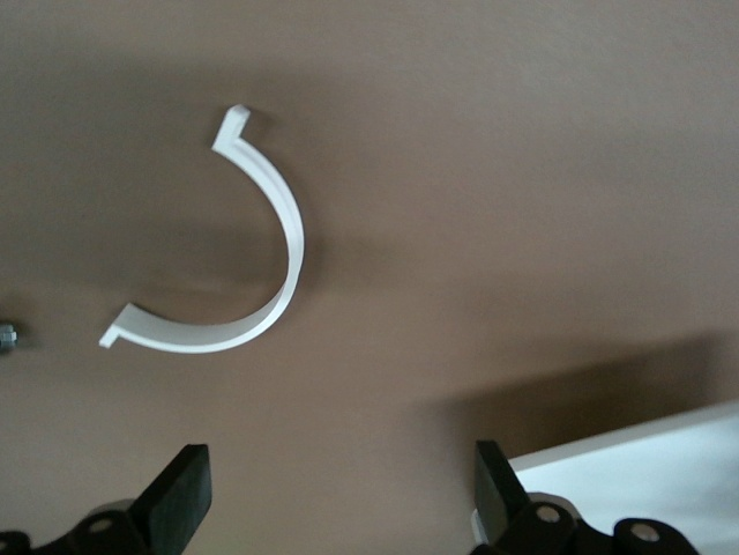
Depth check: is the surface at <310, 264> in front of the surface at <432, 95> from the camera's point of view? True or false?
false
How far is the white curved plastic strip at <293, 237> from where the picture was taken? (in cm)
The white curved plastic strip at <293, 237> sits about 29.1 centimetres away.
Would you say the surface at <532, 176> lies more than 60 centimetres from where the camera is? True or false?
false
